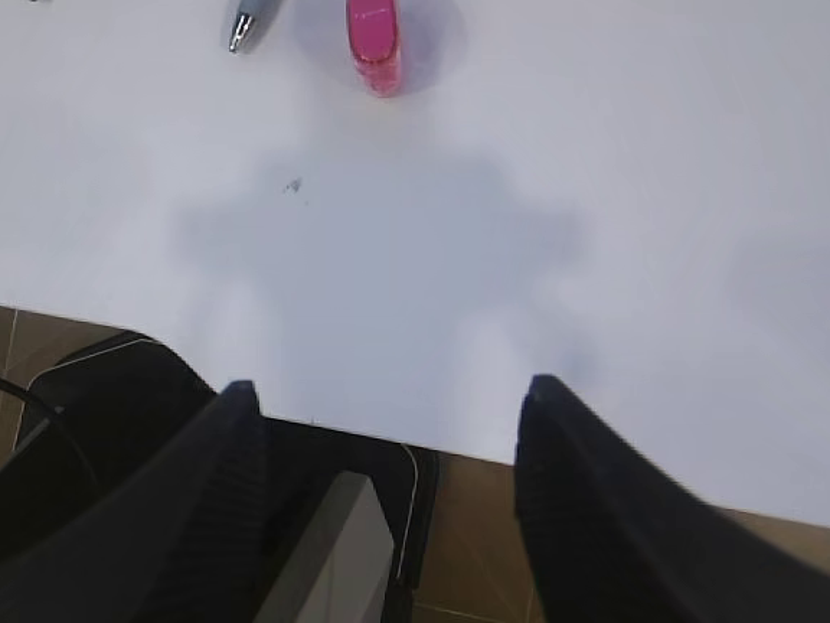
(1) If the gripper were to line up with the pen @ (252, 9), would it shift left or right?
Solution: Left
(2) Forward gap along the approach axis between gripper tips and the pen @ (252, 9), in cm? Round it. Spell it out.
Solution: Twenty-one centimetres
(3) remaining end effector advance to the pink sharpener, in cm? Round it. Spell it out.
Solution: Seventeen centimetres
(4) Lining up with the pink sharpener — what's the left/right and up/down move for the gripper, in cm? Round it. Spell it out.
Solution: Zero centimetres left / four centimetres up
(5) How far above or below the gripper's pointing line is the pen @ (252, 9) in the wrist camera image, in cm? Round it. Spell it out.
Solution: Four centimetres up
